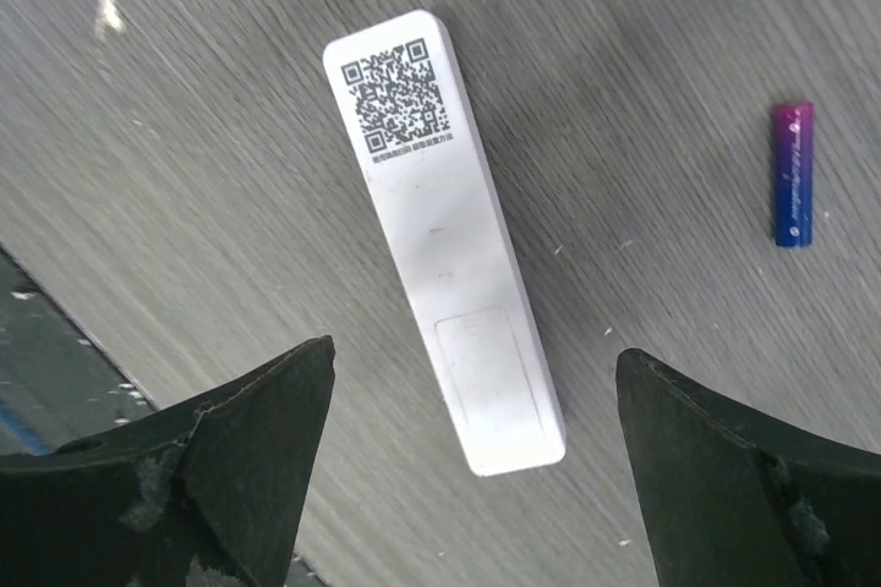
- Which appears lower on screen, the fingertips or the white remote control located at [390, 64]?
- The fingertips
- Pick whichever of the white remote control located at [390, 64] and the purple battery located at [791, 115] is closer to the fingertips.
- The white remote control
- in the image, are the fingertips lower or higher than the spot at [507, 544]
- Higher
